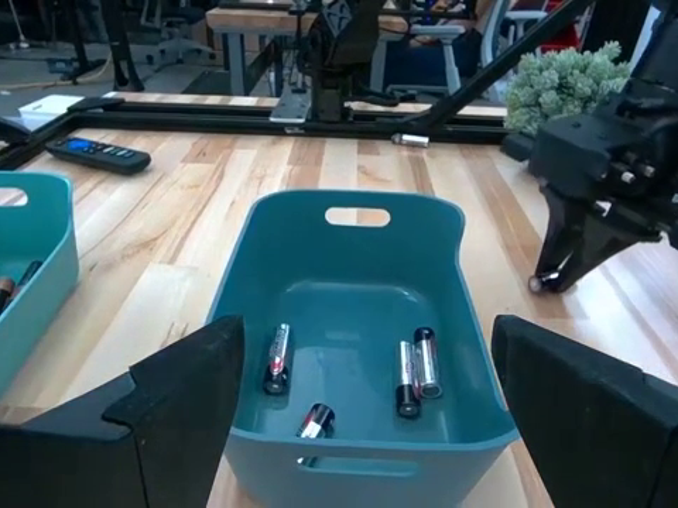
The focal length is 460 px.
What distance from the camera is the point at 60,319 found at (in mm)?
324

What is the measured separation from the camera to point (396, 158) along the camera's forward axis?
59.7 cm

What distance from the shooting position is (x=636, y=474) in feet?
0.212

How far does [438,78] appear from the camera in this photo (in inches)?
93.40

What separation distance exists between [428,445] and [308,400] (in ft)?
0.392

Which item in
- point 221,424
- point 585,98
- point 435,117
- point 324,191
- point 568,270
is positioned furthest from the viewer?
point 435,117

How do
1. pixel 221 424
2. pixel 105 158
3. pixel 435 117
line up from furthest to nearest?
pixel 435 117 > pixel 105 158 > pixel 221 424

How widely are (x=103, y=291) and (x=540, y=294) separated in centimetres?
34.7

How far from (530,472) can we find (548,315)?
5.56 inches

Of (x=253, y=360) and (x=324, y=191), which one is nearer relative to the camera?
(x=253, y=360)

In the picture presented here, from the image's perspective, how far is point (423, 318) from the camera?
0.336m

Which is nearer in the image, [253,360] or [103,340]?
[253,360]

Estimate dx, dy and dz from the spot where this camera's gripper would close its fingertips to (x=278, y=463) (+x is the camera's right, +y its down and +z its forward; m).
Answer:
(-0.032, 0.063, 0.070)

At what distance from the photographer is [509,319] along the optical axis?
0.102m

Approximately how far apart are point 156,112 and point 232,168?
225 mm

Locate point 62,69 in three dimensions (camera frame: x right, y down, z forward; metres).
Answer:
(-2.356, -1.572, 3.831)

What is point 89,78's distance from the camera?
3.656m

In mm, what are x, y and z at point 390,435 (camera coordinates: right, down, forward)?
(29, 101, 254)

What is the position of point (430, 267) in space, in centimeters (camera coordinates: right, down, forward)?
(6.7, 1.0, 34.1)

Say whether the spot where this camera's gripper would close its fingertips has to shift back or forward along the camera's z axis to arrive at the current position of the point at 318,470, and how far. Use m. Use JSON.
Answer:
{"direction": "forward", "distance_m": 0.073}

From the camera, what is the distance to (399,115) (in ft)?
2.273

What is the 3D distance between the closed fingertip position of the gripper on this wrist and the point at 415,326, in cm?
22.6

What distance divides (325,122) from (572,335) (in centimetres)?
45.4

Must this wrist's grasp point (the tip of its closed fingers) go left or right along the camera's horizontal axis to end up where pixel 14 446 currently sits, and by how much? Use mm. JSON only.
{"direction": "left", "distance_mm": 35}

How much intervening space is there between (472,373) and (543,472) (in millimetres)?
168

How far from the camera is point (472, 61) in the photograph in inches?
91.05

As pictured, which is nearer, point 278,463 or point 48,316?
point 278,463
